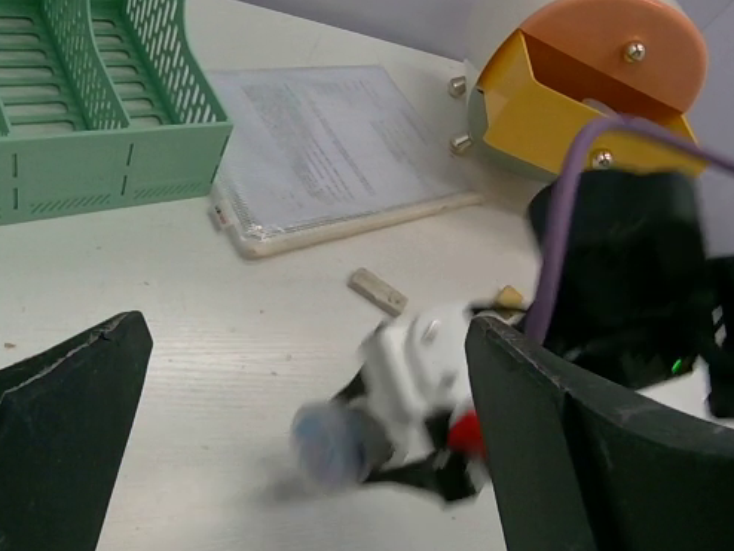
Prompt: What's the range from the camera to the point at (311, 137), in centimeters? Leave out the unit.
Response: 62.5

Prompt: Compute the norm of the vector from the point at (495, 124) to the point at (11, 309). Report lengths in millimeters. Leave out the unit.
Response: 454

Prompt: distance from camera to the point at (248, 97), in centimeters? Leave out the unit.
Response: 61.6

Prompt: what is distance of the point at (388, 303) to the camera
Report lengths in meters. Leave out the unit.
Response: 0.533

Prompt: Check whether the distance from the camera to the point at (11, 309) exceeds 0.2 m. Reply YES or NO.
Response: YES

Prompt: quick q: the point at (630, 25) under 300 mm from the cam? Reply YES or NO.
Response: NO

